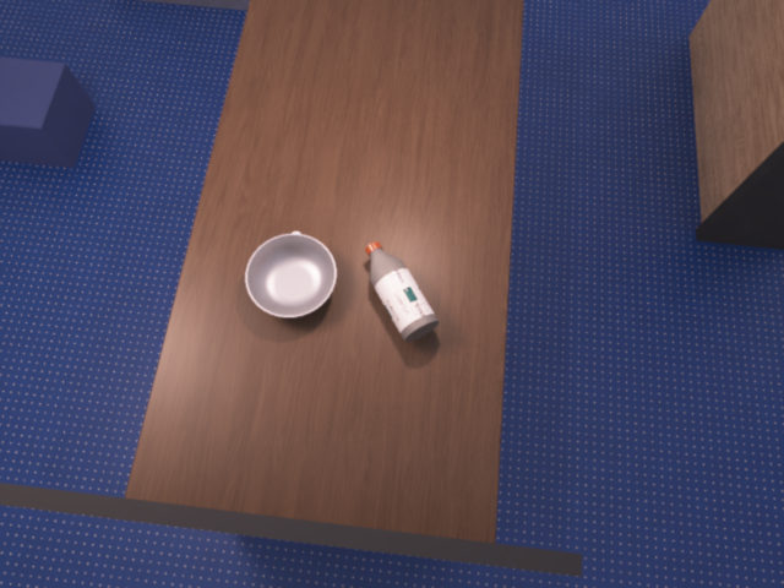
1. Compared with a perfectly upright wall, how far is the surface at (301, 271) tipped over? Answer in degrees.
88°
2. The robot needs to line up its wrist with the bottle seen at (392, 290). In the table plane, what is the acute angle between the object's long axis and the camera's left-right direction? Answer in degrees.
62°
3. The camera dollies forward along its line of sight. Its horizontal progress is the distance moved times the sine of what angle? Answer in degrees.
21°
